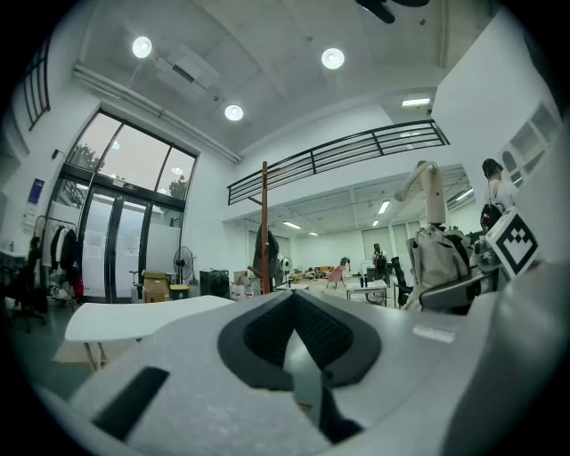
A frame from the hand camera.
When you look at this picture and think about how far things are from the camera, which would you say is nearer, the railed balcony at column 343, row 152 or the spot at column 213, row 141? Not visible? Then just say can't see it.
The railed balcony at column 343, row 152 is closer.
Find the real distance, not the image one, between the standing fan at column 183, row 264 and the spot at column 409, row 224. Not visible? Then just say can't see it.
Looks like 8.96 m.
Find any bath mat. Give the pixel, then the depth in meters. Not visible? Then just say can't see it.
can't see it
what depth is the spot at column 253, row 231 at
The spot at column 253, row 231 sits about 5.02 m away.
